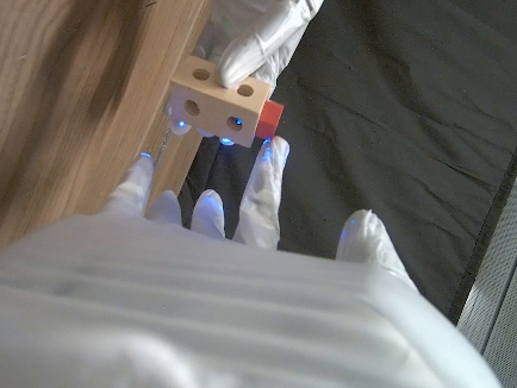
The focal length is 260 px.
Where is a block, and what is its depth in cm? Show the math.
Pixel: (219, 110)
Edges: (170, 83), (260, 116)
Span in pixels = sqrt((260 - 170)^2 + (116 - 83)^2) = 96 px
Physical span: about 5.9 cm
Distance = focal length * physical span / span in pixels = 260 * 5.9 / 96 = 16.0 cm
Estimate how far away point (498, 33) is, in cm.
73.3
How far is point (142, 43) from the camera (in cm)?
30.0
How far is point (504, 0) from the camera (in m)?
0.729
